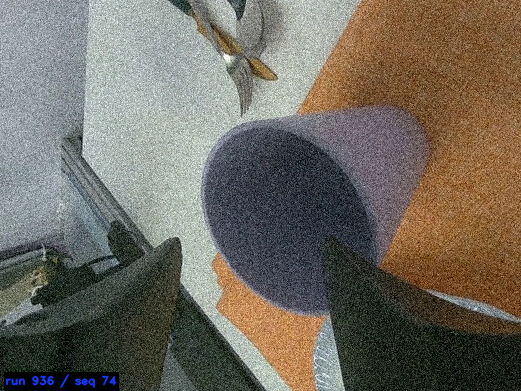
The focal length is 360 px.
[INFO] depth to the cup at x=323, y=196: 22.7 centimeters
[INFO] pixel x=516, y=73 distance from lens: 17.2 centimeters
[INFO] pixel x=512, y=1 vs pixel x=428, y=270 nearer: pixel x=512, y=1
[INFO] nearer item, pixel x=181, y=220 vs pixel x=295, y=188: pixel x=295, y=188
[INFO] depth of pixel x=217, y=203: 18.0 centimeters
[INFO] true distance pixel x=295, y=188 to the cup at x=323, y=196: 2.1 centimeters
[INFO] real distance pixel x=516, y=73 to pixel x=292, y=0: 15.8 centimeters
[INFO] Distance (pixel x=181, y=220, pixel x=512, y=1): 37.8 centimeters
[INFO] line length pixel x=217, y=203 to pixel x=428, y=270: 15.5 centimeters
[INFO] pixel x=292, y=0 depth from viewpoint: 25.9 centimeters
